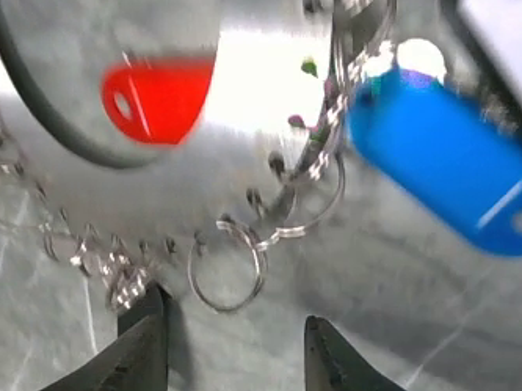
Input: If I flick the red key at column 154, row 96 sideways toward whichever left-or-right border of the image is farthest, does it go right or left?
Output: Right
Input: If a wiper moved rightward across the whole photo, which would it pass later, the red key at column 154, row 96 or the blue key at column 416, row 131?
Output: The blue key
